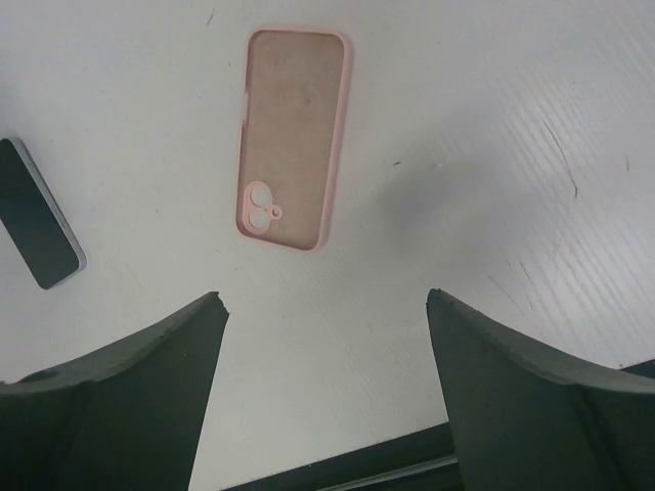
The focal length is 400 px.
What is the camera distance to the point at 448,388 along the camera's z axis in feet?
0.41

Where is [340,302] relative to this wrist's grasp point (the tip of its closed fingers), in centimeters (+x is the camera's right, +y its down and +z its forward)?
(1.0, 2.1, 15.4)

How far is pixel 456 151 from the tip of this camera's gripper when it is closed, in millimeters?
151

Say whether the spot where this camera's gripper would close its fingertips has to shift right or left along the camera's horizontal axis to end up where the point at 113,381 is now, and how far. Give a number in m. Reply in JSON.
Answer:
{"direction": "left", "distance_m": 0.039}

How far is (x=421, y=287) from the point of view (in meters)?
0.28

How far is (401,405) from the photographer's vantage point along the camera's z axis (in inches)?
12.01

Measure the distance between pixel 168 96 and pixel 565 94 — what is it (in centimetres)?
27.9

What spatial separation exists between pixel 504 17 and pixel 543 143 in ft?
0.24

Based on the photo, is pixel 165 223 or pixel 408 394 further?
pixel 165 223

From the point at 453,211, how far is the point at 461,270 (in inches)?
1.58

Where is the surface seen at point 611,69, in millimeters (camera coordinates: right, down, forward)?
(151, -97, 212)

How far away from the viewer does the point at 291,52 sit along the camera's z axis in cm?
26.8

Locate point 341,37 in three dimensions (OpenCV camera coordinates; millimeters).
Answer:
(8, -136, 252)

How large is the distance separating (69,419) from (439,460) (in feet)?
1.01

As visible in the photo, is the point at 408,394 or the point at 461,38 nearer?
the point at 461,38

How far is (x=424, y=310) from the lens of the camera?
281mm

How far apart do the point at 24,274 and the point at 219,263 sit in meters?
0.26

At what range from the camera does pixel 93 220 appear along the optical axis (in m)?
0.38

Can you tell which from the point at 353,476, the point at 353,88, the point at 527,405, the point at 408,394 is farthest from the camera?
the point at 353,476

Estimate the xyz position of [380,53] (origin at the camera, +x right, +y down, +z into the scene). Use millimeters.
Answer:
(33, -125, 251)

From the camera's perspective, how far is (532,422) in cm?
7.2

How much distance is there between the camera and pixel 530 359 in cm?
8.2

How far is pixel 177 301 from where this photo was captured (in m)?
0.36

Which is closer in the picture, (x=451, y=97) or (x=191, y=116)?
(x=451, y=97)

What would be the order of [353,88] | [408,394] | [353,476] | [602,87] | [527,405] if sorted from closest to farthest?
[527,405]
[602,87]
[353,88]
[408,394]
[353,476]

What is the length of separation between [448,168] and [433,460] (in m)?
0.22

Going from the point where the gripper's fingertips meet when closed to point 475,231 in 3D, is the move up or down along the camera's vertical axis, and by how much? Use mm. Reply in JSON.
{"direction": "up", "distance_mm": 30}
